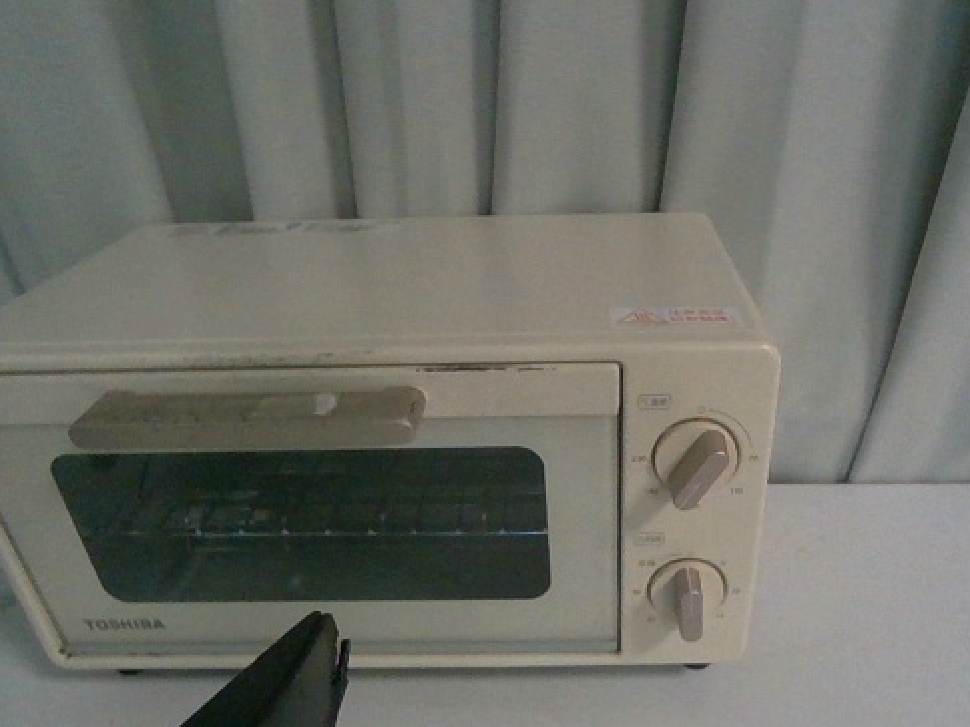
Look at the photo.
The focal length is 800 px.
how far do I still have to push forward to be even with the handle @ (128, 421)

0.182 m

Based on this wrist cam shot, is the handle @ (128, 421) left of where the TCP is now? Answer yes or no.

yes

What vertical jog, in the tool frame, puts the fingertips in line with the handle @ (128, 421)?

down by 0.071 m

